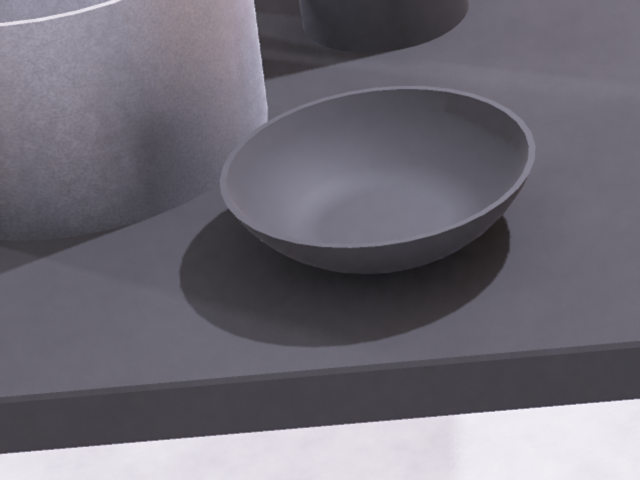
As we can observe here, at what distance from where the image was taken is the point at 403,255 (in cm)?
126.1

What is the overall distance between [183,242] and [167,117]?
0.193 feet

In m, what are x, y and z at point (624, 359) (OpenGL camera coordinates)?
(0.129, -0.051, -1.232)

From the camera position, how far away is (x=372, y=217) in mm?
1337

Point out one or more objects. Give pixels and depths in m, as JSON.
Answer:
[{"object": "bowl", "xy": [379, 177], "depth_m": 1.364}]

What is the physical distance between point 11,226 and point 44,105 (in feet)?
0.228

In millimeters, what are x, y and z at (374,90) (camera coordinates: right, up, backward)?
(26, 71, -1372)

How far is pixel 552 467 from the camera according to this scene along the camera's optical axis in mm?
2283

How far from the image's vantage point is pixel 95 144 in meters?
1.342

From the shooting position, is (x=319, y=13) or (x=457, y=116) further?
(x=319, y=13)

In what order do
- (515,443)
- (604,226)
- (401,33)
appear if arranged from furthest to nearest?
(515,443) > (401,33) > (604,226)

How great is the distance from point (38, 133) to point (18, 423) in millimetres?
149

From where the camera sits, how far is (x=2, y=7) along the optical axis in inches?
59.34

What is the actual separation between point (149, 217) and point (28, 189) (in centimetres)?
6.0

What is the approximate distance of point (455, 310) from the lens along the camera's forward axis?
4.161 feet

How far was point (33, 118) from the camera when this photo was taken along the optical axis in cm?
133.1

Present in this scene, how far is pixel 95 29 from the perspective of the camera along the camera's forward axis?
1.313 metres

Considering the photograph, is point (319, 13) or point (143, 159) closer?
point (143, 159)
